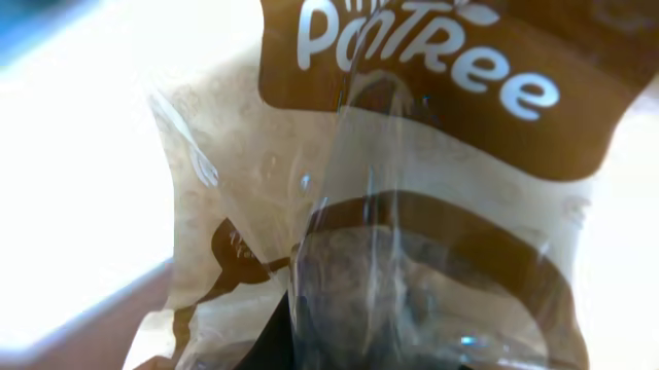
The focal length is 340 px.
For the spot at pixel (23, 310) and the spot at pixel (39, 142), which is farther from the camera?
A. the spot at pixel (23, 310) B. the spot at pixel (39, 142)
A
Depth to the spot at pixel (30, 297), please.
A. 0.126 meters B. 0.540 meters C. 0.261 meters D. 1.119 meters
B
I'd like the distance from the camera to the spot at pixel (22, 258).
A. 1.027 meters B. 0.473 meters
B
Check: the spot at pixel (126, 206) nearer than 0.26 meters to camera?
A. Yes B. No
B
Tell me how far it is between the spot at pixel (87, 281) and the spot at pixel (30, 297).
A. 0.178 meters B. 0.117 meters C. 0.050 meters D. 0.077 meters
D
The spot at pixel (126, 206) from the spot at pixel (22, 258), distance?
A. 0.156 meters B. 0.106 meters
A
So how far away from us is the spot at pixel (55, 285) in this picture?
A. 0.316 meters B. 0.547 meters
B
